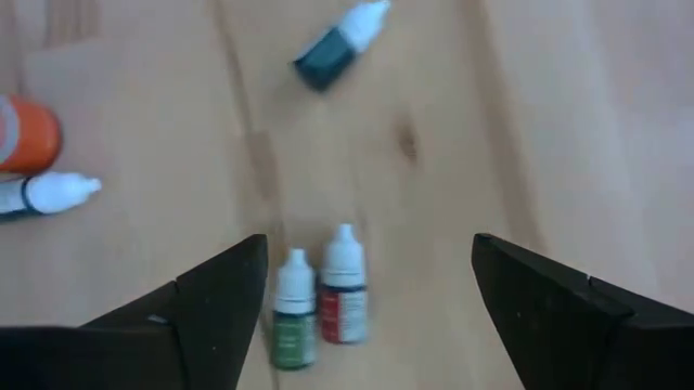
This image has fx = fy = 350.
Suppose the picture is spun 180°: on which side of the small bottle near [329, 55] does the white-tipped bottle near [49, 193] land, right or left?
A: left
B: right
B
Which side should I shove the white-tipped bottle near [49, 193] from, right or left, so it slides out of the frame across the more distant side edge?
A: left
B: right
A
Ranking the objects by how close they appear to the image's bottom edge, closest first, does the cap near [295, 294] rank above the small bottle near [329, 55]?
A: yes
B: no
A
